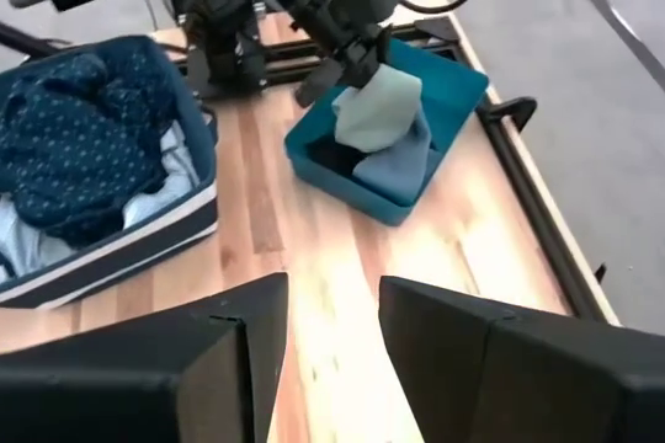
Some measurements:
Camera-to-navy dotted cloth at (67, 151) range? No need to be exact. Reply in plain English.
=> The navy dotted cloth at (67, 151) lies at roughly 40 cm from the camera.
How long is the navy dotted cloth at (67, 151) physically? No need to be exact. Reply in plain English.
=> Measured along its longest side, the navy dotted cloth at (67, 151) is about 24 cm.
